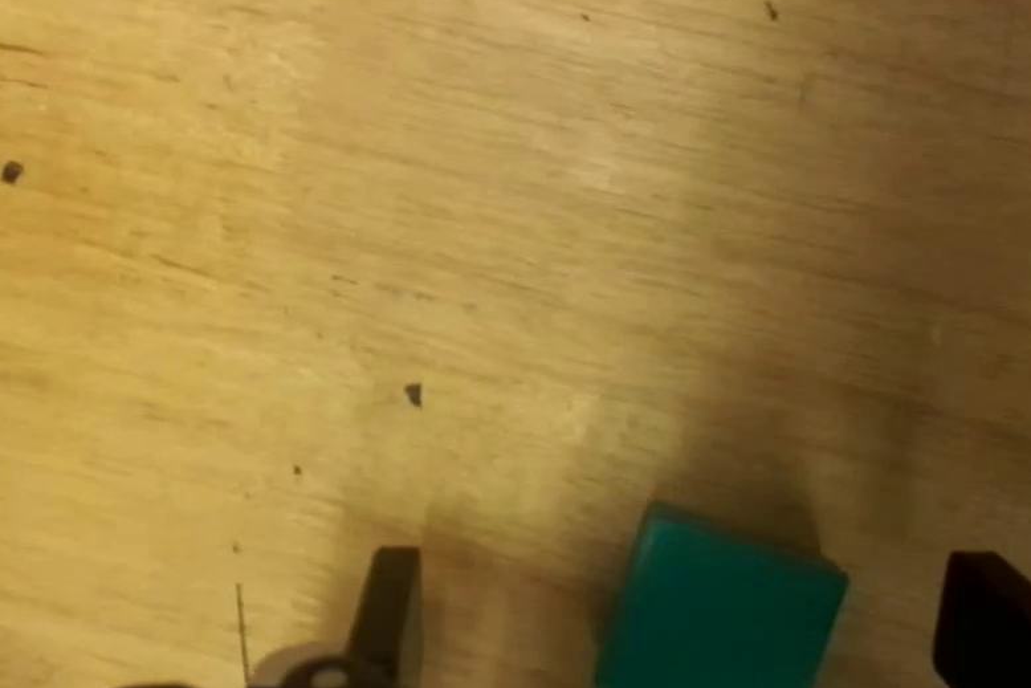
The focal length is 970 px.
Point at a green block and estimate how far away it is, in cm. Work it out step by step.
Location: (730, 603)
Opposite edges: (621, 594), (819, 663)
Size in pixels = sqrt((819 - 621)^2 + (663 - 594)^2) = 210 px
Real size: about 3.4 cm
Depth = focal length * real size / size in pixels = 970 * 3.4 / 210 = 15.7 cm
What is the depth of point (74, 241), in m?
0.194
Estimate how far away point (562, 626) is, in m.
0.188
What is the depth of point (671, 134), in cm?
17.9
